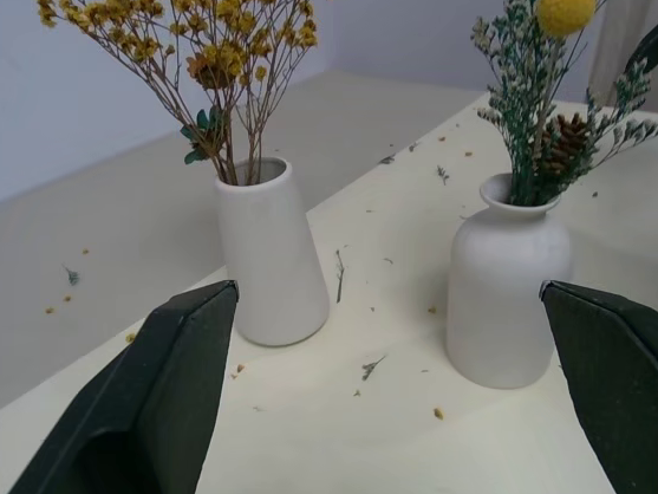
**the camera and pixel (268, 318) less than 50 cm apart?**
yes

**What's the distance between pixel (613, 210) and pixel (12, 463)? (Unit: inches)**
22.2 in

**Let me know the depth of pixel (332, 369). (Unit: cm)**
35.0 cm

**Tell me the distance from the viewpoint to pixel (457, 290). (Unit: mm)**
304 mm

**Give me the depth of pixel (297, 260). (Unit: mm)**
348 mm

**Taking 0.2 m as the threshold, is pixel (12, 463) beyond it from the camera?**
yes

